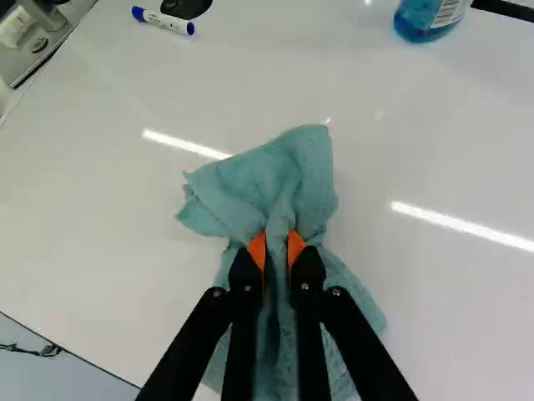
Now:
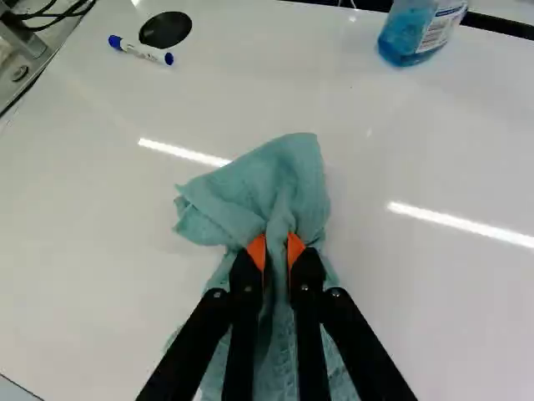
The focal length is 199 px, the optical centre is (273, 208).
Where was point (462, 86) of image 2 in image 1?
[474, 62]
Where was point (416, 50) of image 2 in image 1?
[431, 25]
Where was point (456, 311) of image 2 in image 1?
[466, 265]
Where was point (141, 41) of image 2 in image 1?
[163, 11]
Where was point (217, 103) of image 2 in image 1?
[237, 71]
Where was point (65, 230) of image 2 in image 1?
[88, 185]
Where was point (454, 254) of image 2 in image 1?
[464, 213]
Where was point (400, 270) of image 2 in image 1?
[413, 226]
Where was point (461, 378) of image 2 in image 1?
[471, 327]
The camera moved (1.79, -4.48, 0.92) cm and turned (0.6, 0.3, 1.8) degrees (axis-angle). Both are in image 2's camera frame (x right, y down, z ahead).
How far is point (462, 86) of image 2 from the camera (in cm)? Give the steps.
Match in image 1: (474, 62)
Lens distortion: too large to triangulate
Depth by eye ≈ 25.1 cm
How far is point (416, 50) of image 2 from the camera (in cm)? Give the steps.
Match in image 1: (431, 25)
Lens distortion: too large to triangulate
Depth by eye ≈ 24.1 cm
